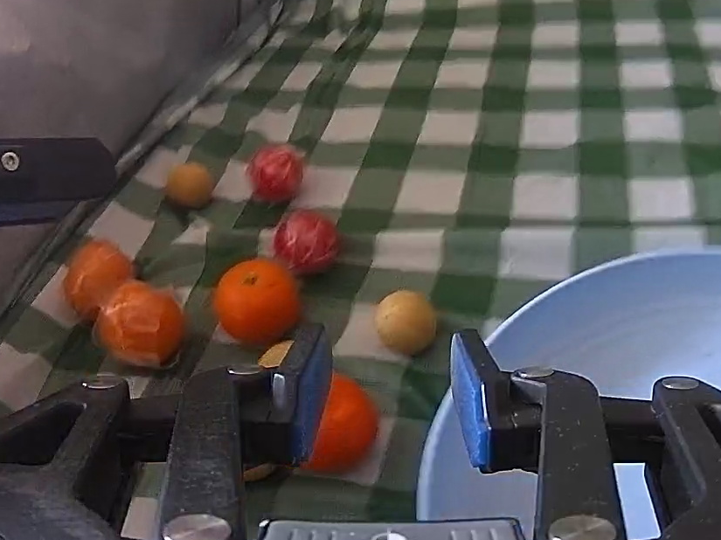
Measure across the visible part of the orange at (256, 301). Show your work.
Actual size: about 3.8 cm
Opposite edges: (227, 331), (287, 271)
Size in pixels = sqrt((287 - 227)^2 + (331 - 271)^2) = 85 px
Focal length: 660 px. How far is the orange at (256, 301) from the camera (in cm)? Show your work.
Depth = focal length * actual size / size in pixels = 660 * 3.8 / 85 = 29.5 cm
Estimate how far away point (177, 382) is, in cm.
27.4
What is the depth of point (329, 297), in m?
0.31
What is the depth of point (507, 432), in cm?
9.4
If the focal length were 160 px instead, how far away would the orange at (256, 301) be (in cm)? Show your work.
Depth = focal length * actual size / size in pixels = 160 * 3.8 / 85 = 7.2 cm
